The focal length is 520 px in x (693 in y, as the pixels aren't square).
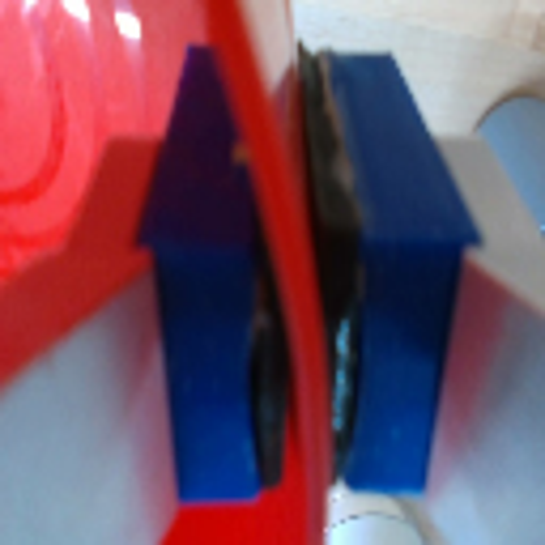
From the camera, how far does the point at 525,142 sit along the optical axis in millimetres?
359

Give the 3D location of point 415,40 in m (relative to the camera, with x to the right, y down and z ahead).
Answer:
(0.096, -0.117, 0.360)

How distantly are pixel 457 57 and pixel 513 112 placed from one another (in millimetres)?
51

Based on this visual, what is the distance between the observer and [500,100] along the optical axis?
1.258ft

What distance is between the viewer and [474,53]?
36.7cm

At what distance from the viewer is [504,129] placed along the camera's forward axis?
375 mm

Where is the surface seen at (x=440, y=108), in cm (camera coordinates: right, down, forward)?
(12.1, -8.8, 38.3)

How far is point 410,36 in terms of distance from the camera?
0.358 metres

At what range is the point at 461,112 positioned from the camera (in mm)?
386

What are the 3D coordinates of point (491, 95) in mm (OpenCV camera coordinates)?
(157, -94, 382)

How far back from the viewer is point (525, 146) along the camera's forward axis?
357 millimetres

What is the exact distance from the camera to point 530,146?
35.5cm

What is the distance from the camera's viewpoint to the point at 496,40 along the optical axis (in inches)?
14.34
